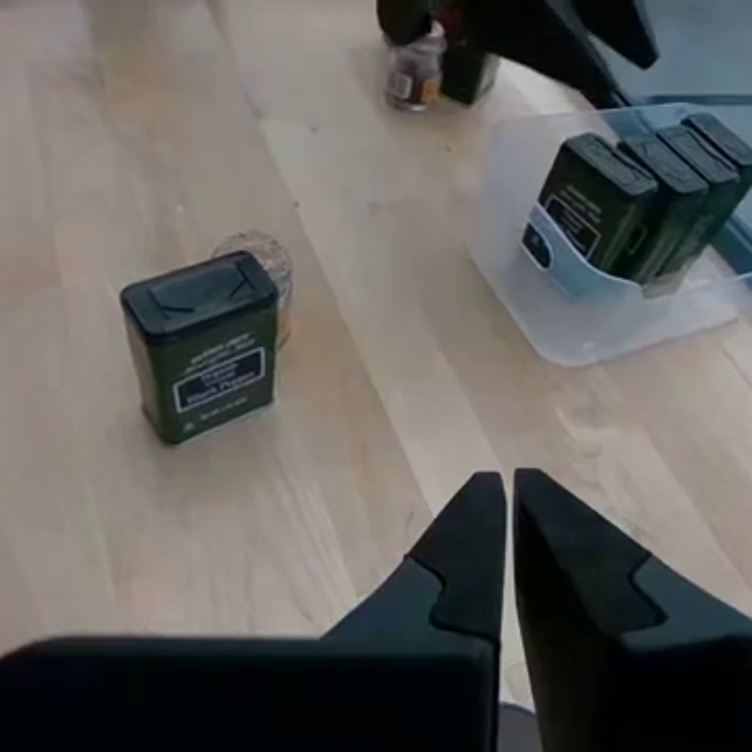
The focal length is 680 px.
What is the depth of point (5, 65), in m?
0.459
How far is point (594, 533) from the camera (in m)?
0.080
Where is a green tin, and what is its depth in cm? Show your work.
Pixel: (201, 312)
Opposite edges: (136, 369), (275, 326)
Apparent span = √((275 − 136)² + (369 − 326)²) = 145 px
True span ≈ 6.0 cm
Depth = focal length × true span / apparent span = 680 × 6.0 / 145 = 28.1 cm
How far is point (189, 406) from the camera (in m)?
0.301
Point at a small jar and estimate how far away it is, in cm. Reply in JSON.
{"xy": [406, 92], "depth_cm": 52.6}
